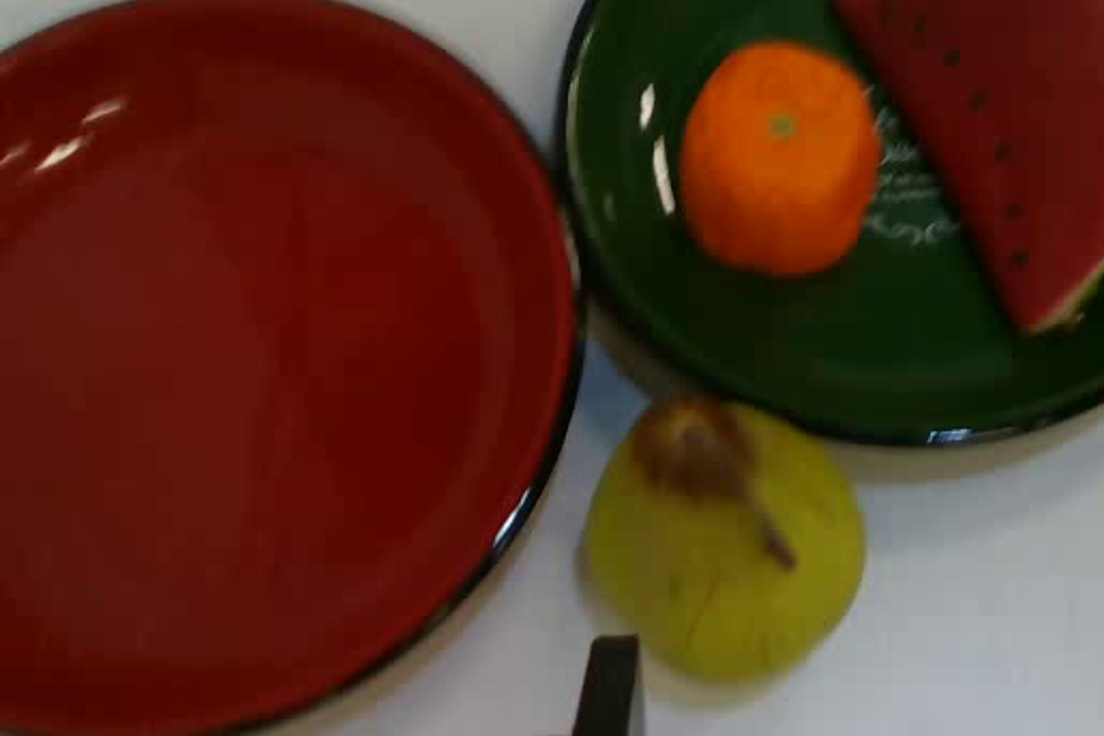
If this photo were flipped top-to-bottom, would the orange @ (779,164) appear to the left or right of the watermelon slice @ (1017,46)?
(A) left (B) right
A
Starting your eye at the orange @ (779,164) in the image and moving it to the watermelon slice @ (1017,46), does your gaze move left or right?
(A) right (B) left
A
To put the red plate @ (292,316) at the image centre by turning the camera, should the camera turn right or left?
(A) left (B) right
A
Would the red plate @ (292,316) sit on the right once the photo is rotated through 180 degrees?
(A) yes (B) no
A
